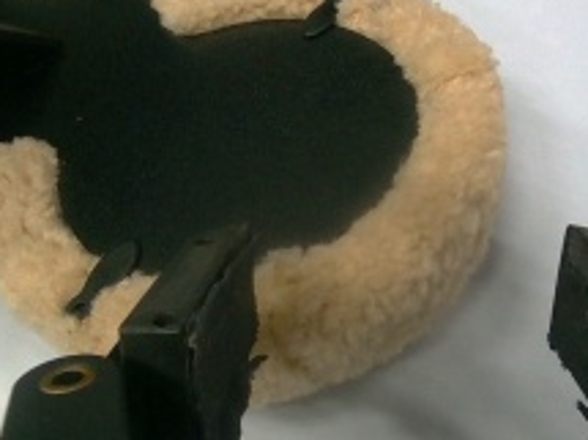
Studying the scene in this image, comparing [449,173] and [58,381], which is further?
[449,173]

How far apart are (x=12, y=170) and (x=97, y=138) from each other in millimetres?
23

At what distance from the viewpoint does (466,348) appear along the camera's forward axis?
14.0 cm

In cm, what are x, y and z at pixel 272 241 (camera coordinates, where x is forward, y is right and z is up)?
(12.3, -0.4, -0.5)

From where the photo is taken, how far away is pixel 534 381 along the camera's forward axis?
0.433 ft

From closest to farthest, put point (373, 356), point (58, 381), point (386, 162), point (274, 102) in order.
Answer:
point (58, 381) → point (373, 356) → point (386, 162) → point (274, 102)

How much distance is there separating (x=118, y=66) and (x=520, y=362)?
139 mm

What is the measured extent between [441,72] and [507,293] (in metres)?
0.057

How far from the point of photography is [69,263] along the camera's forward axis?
132 mm

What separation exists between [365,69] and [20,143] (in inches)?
3.80

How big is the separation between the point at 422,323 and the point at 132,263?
6.1 cm

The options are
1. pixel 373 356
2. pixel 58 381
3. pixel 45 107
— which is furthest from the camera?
pixel 45 107

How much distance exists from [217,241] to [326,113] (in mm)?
67

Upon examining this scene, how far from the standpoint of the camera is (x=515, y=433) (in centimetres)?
12.7

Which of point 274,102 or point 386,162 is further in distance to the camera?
point 274,102

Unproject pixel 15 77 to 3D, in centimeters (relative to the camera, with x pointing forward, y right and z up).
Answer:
(19.0, -8.4, 4.3)

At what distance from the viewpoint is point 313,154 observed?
0.140 metres

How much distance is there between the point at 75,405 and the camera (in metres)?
0.064

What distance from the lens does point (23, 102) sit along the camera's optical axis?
0.183 meters

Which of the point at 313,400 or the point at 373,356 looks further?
the point at 313,400

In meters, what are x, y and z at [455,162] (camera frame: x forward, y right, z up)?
(0.120, 0.033, 0.012)

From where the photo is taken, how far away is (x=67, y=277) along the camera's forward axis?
0.129 metres

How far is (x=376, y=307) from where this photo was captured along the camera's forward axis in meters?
0.112
